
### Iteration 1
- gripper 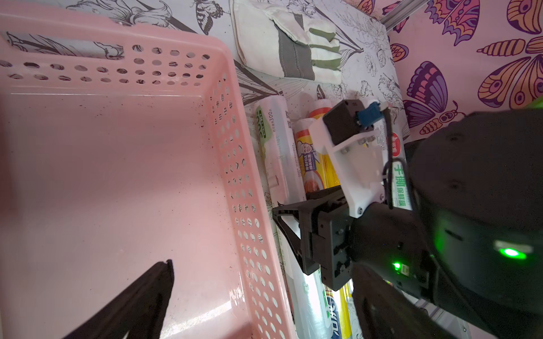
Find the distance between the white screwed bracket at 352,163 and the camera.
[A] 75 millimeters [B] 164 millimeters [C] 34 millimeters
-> B

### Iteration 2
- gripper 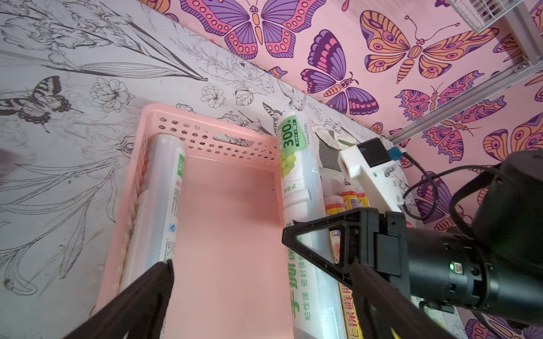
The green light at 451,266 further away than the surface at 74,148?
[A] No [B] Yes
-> A
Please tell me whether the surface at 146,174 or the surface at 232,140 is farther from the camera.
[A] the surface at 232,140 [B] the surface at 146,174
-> A
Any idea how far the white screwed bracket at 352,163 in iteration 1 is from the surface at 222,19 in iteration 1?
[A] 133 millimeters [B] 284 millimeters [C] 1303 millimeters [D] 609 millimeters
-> B
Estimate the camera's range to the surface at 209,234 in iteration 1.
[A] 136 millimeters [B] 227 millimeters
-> B

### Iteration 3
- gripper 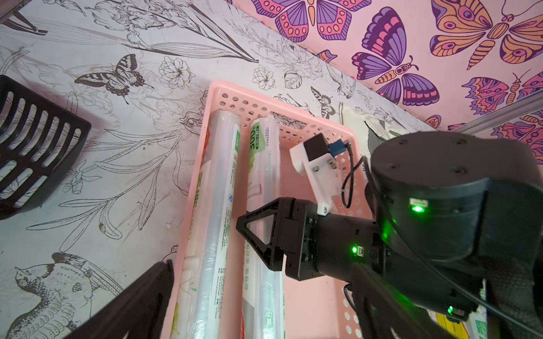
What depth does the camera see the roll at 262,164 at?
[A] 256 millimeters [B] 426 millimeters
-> A
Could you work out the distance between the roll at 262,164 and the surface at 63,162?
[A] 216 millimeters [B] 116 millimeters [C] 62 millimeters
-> A
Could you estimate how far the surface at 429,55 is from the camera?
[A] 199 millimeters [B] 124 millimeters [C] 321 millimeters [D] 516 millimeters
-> D
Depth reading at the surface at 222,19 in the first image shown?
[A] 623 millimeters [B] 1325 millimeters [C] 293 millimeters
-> C
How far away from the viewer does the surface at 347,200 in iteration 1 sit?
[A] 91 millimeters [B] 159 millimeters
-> B

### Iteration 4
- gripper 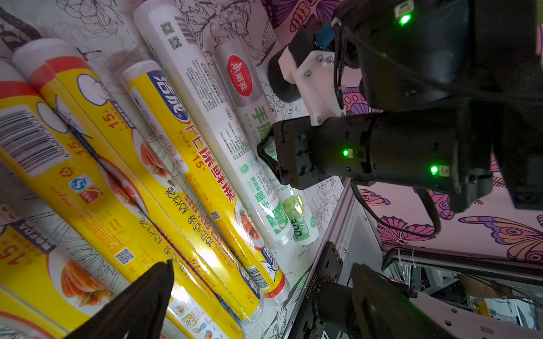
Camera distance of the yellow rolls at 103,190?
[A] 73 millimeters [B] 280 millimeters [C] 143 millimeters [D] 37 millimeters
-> C
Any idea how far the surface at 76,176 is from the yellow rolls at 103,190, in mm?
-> 18 millimeters
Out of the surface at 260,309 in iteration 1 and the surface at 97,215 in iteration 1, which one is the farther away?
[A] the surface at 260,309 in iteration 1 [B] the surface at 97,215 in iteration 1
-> A
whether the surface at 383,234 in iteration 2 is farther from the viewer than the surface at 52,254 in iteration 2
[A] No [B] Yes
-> A

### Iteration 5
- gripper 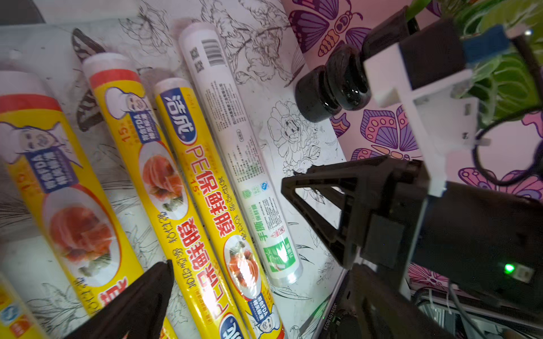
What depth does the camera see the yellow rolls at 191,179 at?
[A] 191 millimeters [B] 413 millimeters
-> A
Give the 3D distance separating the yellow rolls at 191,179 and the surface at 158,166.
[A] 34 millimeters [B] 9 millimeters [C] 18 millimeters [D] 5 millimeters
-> A
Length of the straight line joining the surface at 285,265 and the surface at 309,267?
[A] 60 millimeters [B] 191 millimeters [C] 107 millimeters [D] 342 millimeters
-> C
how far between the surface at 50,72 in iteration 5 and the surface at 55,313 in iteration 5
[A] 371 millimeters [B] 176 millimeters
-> B
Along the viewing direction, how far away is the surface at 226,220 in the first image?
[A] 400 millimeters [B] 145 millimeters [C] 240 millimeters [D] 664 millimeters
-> C

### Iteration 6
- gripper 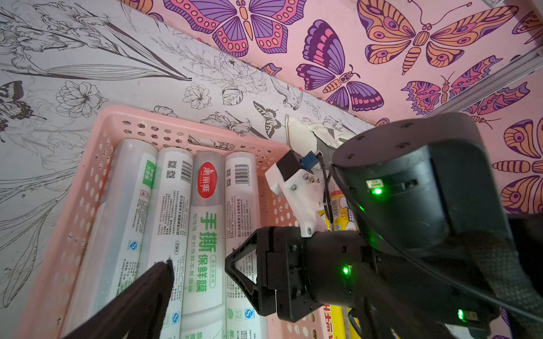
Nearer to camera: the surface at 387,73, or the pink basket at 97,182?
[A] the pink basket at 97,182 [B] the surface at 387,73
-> A
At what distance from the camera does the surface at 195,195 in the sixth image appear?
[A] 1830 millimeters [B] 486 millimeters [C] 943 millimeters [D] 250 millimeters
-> D
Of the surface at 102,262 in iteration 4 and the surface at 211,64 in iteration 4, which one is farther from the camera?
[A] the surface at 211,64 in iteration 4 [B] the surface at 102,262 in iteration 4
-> A
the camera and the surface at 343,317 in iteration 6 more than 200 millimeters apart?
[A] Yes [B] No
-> A
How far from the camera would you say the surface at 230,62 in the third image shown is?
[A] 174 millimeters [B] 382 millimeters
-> B
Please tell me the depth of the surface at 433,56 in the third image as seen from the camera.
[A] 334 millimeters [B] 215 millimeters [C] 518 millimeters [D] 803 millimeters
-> C
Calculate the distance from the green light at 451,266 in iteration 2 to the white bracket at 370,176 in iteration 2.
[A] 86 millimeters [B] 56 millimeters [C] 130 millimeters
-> A
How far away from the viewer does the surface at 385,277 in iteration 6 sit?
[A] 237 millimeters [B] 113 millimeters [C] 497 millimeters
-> B
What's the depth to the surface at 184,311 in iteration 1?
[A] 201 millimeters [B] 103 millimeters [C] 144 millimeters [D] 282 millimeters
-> A
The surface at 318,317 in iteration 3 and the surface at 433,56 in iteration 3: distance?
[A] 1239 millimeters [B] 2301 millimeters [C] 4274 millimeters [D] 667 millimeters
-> D
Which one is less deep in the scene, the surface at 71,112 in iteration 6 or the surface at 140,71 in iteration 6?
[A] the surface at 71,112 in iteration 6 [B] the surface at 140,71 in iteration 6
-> A
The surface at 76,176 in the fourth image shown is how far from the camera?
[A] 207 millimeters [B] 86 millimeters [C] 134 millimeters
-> C
